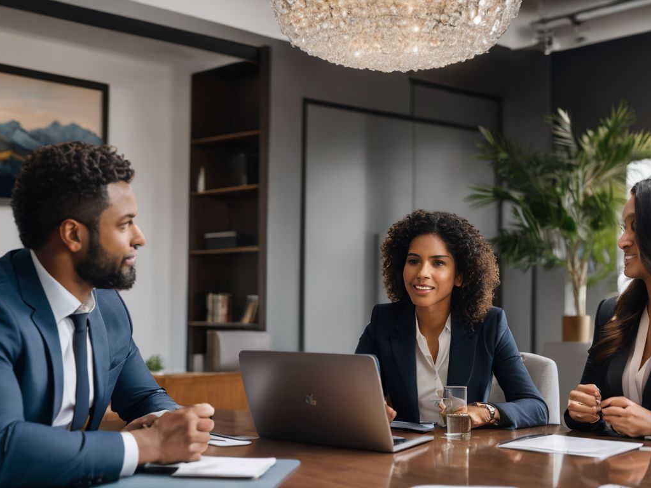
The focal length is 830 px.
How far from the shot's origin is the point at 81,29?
18.6 feet

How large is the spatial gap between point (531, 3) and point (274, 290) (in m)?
2.95

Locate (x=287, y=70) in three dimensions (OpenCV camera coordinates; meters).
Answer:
(-0.27, -1.20, 5.76)

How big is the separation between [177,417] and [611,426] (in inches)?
43.0

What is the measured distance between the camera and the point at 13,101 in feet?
18.6

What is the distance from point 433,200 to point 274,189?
1.38 m

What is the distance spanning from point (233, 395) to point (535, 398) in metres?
2.95

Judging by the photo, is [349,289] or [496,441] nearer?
[496,441]

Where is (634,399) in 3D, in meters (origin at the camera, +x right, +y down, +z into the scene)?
(0.83, 0.42, 2.20)

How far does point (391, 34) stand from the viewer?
2938 millimetres

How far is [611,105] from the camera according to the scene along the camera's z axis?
651 cm

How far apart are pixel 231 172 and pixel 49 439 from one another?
5027 mm

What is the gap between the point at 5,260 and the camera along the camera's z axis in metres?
1.62

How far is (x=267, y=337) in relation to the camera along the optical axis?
17.1ft

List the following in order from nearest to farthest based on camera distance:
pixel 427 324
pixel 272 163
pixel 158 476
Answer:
1. pixel 158 476
2. pixel 427 324
3. pixel 272 163

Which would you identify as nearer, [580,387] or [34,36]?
[580,387]

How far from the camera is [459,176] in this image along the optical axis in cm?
658

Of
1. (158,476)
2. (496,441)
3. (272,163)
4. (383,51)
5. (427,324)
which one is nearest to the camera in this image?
(158,476)

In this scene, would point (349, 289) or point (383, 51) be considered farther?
point (349, 289)

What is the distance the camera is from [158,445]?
1.51 meters

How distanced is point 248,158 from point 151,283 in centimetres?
123

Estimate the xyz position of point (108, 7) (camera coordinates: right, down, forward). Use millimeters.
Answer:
(-1306, -1421, 5032)

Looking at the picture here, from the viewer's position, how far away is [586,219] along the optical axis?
5581mm
